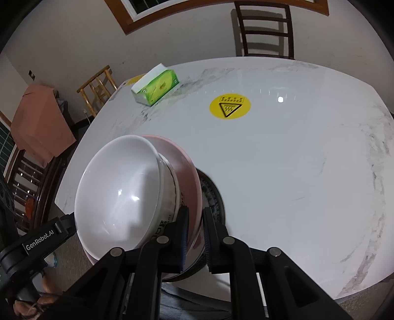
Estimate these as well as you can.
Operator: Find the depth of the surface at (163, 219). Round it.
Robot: approximately 10 centimeters
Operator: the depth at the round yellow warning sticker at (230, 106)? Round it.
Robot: approximately 32 centimeters
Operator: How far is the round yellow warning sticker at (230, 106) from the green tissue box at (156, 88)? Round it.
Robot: approximately 23 centimeters
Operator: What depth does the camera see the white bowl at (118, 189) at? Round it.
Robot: approximately 16 centimeters
